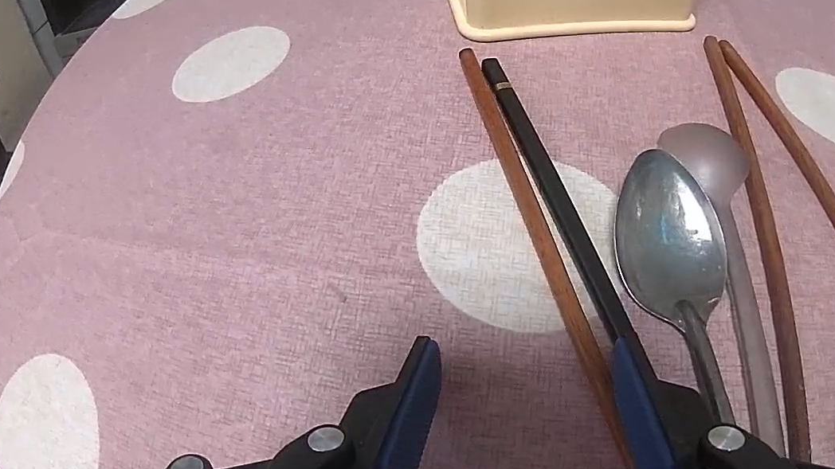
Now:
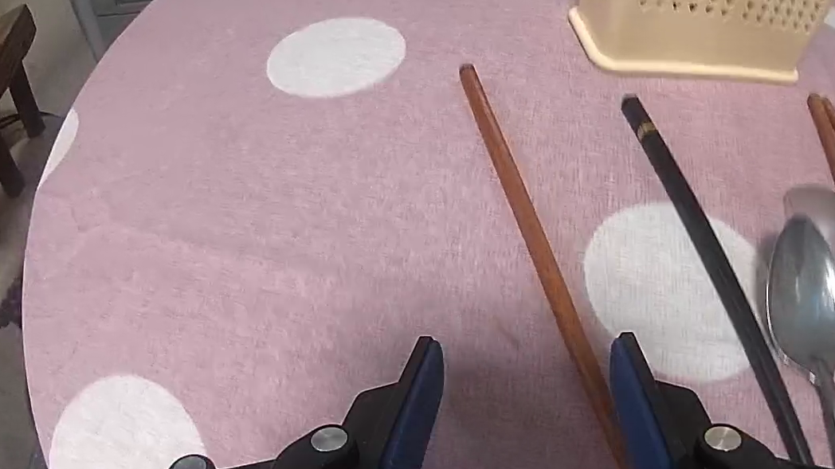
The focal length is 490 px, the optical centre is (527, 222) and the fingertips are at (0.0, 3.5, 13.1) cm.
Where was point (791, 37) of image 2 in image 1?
out of view
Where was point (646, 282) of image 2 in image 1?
[482, 235]
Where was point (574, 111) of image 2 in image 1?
[434, 82]
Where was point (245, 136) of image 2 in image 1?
[149, 142]
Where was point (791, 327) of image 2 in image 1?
[648, 271]
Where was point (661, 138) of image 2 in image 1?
[515, 94]
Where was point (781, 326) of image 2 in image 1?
[635, 271]
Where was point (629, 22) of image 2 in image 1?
out of view
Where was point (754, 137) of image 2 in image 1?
[633, 85]
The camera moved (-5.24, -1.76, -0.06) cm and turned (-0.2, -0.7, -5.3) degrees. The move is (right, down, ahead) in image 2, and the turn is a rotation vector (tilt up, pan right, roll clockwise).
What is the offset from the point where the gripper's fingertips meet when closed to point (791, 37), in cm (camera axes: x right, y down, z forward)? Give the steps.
Same point in image 1: out of view, so can't triangulate
Depth: about 22.4 cm
Right of the camera: about 14.3 cm
Down from the camera: about -10.1 cm
Offset = (right, down, depth) - fingertips = (14.3, -10.1, 22.4) - (0.0, 3.5, 13.1) = (14.3, -13.6, 9.3) cm
Would the fingertips close on that exact spot? no
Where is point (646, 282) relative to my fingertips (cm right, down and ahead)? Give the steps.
Same point in image 1: (482, 235)
Lens distortion: small
With the camera's turn undone = (482, 235) rotated by (0.2, 0.7, 5.3) degrees = (487, 229)
Shift in x = 487 - 646 = -159 px
Pixels from centre = 487 - 527 = -40 px
Depth = (focal length * move right - pixels from centre * move ahead) / shift = (490 * (-5.24) - (-40) * (-0.06)) / (-159) = (-2567.6 - 2.4) / (-159) = -2570 / (-159) = 16.2 cm
Right of the camera = (x - centre x) * depth / focal length = (646 - 527) * 16.2 / 490 = 3.9 cm
Down from the camera = (y - centre y) * depth / focal length = (282 - 222) * 16.2 / 490 = 2.0 cm
Offset = (right, down, depth) - fingertips = (3.9, 2.0, 16.2) - (0.0, 3.5, 13.1) = (3.9, -1.5, 3.1) cm
Would the fingertips close on that exact spot? no
